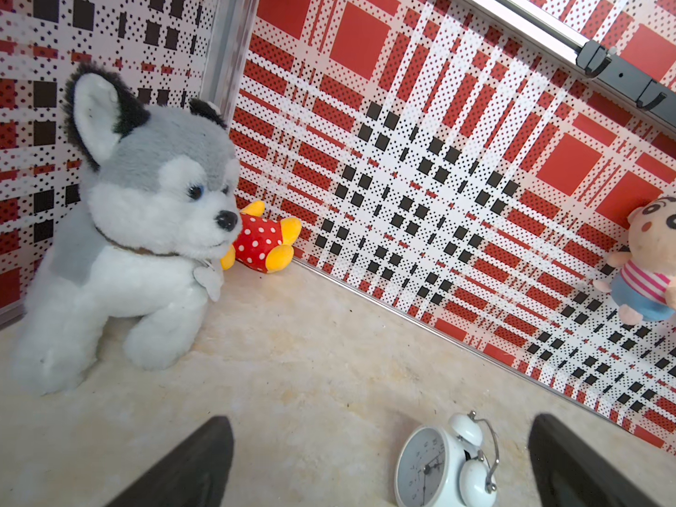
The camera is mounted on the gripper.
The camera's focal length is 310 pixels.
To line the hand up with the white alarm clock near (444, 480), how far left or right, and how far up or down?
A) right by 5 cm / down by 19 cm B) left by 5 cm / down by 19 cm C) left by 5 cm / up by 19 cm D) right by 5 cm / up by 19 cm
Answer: A) right by 5 cm / down by 19 cm
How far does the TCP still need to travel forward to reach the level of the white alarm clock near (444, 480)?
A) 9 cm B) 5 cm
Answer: A) 9 cm
